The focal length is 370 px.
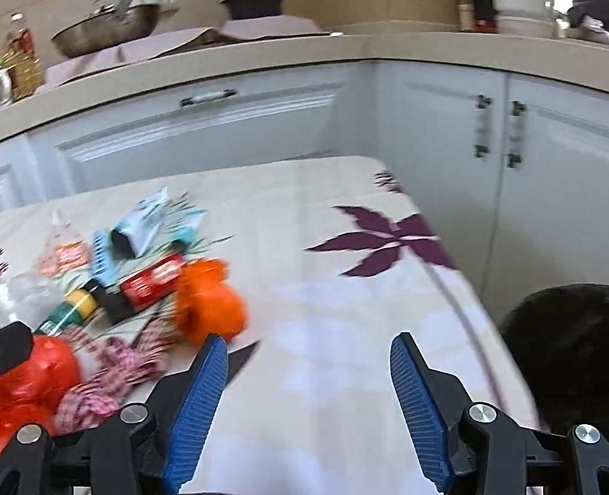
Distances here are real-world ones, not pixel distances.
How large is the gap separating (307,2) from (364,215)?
1.24m

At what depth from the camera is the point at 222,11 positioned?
109.4cm

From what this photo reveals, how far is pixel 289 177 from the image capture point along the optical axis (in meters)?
0.44

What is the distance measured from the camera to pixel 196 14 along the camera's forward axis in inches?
41.83

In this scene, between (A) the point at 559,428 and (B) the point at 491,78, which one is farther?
(B) the point at 491,78

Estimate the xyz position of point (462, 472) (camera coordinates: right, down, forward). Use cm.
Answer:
(3.3, 4.6, 6.2)

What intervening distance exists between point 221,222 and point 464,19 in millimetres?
959

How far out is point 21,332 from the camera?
12.8 cm

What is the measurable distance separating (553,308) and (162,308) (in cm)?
35.2

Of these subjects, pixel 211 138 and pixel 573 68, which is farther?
pixel 211 138

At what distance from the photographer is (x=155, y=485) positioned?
61 millimetres

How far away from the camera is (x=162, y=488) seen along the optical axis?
0.06 metres

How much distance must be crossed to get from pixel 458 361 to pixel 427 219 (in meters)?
0.72

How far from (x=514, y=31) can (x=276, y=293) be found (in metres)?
1.02

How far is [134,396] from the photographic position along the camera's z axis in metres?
0.17

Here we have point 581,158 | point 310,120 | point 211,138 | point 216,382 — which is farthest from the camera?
point 310,120

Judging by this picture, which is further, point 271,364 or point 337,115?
point 337,115

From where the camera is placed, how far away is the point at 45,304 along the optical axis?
217 millimetres

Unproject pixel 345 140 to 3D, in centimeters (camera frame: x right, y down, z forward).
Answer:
(10.2, -26.9, 90.6)

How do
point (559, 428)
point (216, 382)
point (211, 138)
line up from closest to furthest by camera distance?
1. point (216, 382)
2. point (559, 428)
3. point (211, 138)

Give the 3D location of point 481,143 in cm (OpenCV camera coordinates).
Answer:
(32.1, -19.0, 60.9)

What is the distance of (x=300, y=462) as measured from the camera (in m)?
0.14

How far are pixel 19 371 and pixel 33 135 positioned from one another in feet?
2.19
